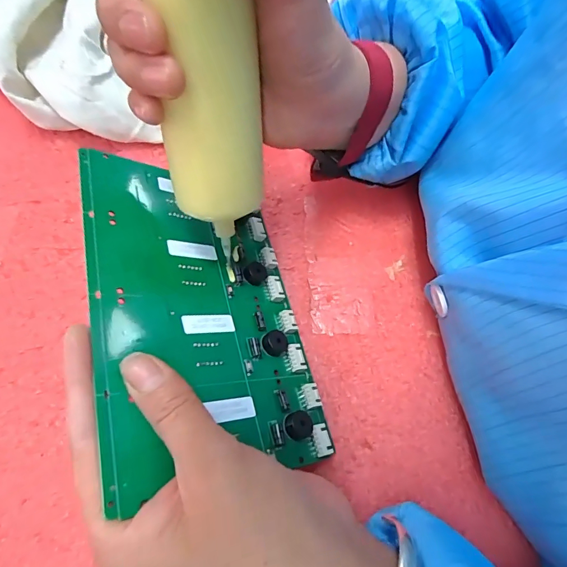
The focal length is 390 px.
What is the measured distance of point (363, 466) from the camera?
0.214 m

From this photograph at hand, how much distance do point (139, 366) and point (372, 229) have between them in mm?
182

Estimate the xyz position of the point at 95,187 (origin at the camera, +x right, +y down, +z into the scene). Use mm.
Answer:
(-98, -50, 207)

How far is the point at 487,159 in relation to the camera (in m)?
0.211

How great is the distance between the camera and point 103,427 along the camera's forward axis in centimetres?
15.3

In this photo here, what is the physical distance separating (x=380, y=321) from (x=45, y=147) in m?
0.283

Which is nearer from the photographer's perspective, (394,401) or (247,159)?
(247,159)

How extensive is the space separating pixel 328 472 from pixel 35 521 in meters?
0.151

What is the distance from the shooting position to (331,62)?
17.4cm

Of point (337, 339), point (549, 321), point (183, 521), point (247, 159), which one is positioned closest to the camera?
point (183, 521)

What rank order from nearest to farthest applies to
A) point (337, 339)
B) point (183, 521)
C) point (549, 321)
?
1. point (183, 521)
2. point (549, 321)
3. point (337, 339)

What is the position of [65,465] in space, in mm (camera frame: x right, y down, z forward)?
(-116, 97, 210)

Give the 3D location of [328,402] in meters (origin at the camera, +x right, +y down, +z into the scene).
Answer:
(0.026, 0.069, 0.228)

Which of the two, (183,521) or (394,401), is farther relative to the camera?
(394,401)

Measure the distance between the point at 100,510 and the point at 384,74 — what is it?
0.233 m

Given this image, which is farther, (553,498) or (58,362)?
(58,362)

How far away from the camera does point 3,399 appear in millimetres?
223

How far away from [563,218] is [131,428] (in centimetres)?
20.0

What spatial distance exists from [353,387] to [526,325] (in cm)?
9.9

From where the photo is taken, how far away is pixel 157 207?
22.8 centimetres

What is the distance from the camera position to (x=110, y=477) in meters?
0.145

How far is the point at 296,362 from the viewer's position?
0.226 m

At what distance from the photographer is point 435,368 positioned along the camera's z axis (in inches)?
9.32
